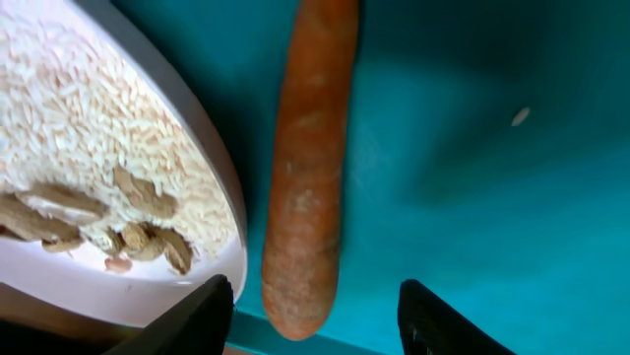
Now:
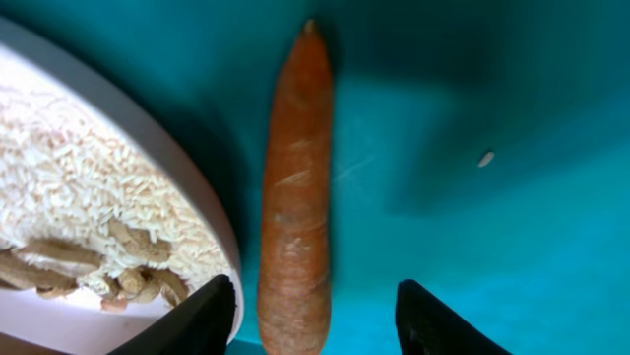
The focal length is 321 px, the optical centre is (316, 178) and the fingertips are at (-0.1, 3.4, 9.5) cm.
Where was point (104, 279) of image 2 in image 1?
[107, 233]
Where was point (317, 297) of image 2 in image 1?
[325, 261]
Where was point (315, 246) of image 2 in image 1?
[327, 202]
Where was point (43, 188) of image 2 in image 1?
[48, 130]
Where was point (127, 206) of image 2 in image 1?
[133, 154]
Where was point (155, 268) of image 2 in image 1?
[158, 226]
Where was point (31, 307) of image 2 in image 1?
[35, 260]
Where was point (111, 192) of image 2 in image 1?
[117, 138]
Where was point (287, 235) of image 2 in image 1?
[298, 186]
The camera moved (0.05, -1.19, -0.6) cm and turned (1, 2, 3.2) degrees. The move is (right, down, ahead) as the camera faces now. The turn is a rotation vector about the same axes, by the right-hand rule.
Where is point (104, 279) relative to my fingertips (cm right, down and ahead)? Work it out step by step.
Same point in image 1: (107, 233)
Lens distortion: small
Without the rotation = (107, 233) rotated by (-1, -2, -3.2) degrees = (94, 252)
Parallax in y = 252 - 279 = -27 px
Pixels from centre = 252 - 178 = 74 px
Depth = (focal length × move down - pixels from centre × move ahead) / parallax = (321 × (-1.19) - 74 × (-0.6)) / (-27) = (-381.99 - (-44.4)) / (-27) = -337.59 / (-27) = 12.5 cm
Right of the camera = (x - centre x) × depth / focal length = (104 - 316) × 12.5 / 321 = -8.3 cm
Down from the camera = (y - centre y) × depth / focal length = (279 - 178) × 12.5 / 321 = 3.9 cm
From the fingertips = (right, down, depth) - fingertips = (-8.3, 3.9, 12.5) - (-0.1, 3.4, 9.5) = (-8.2, 0.5, 3.0) cm
Would the fingertips close on that exact spot? no
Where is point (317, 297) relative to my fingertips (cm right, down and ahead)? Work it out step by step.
Same point in image 1: (325, 261)
Lens distortion: small
Without the rotation = (325, 261) rotated by (-1, -2, -3.2) degrees = (319, 267)
Parallax in y = 267 - 297 = -30 px
Pixels from centre = 267 - 178 = 89 px
Depth = (focal length × move down - pixels from centre × move ahead) / parallax = (321 × (-1.19) - 89 × (-0.6)) / (-30) = (-381.99 - (-53.4)) / (-30) = -328.59 / (-30) = 11.0 cm
Right of the camera = (x - centre x) × depth / focal length = (317 - 316) × 11.0 / 321 = 0.0 cm
Down from the camera = (y - centre y) × depth / focal length = (297 - 178) × 11.0 / 321 = 4.1 cm
From the fingertips = (right, down, depth) - fingertips = (0.0, 4.1, 11.0) - (-0.1, 3.4, 9.5) = (0.1, 0.7, 1.5) cm
Would the fingertips close on that exact spot? maybe
